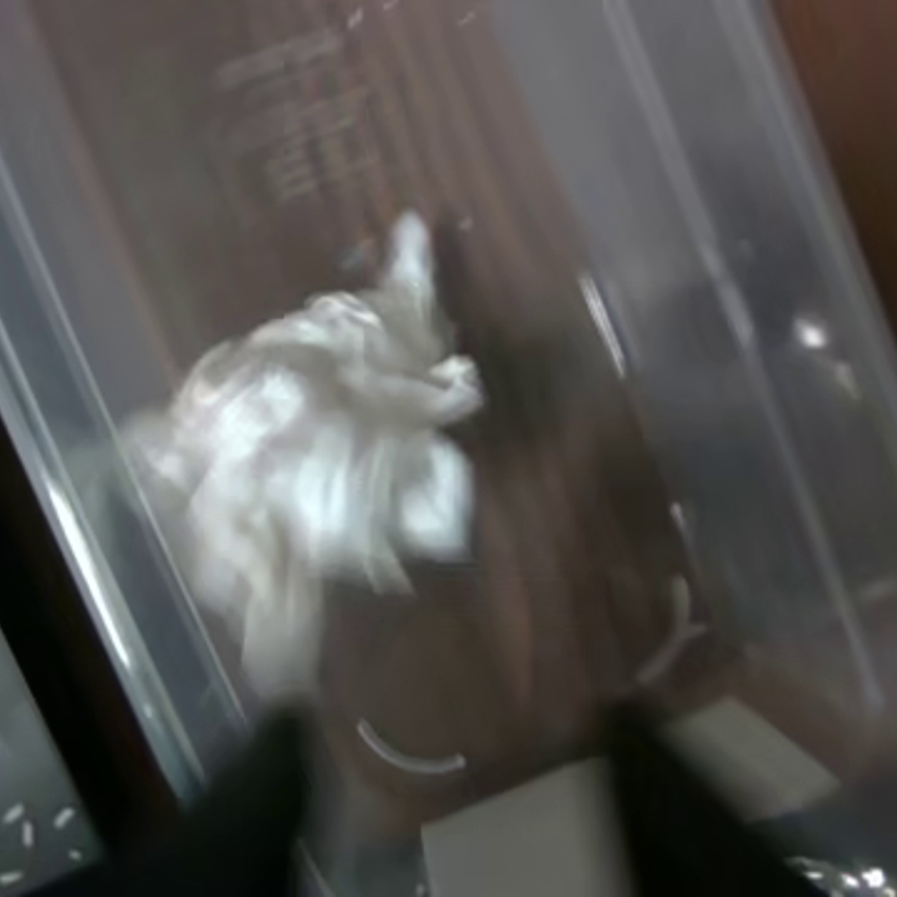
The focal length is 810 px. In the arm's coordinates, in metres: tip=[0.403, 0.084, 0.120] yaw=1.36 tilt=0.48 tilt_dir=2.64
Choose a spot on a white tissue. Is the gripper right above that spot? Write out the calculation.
White tissue: at (302, 472)
Where the gripper would land: (376, 573)
Gap right in the image ~ -0.018 m
Gap up in the image ~ 0.028 m
Image right, in the arm's axes = (cos(yaw), sin(yaw)) = (cos(1.36), sin(1.36)) = (0.209, 0.978)
Image up, in the arm's axes = (-sin(yaw), cos(yaw)) = (-0.978, 0.209)
Move = gap right * image right + gap up * image up = -0.018 * (0.209, 0.978) + 0.028 * (-0.978, 0.209) = (-0.031, -0.012) m
Goal = tip + move = (0.403, 0.084) + (-0.031, -0.012) = (0.372, 0.072) m
Length of the move = sqrt((-0.031)**2 + (-0.012)**2) = 0.033 m
Lined up (within 0.02 m)? 0.033 >= 0.02, so no
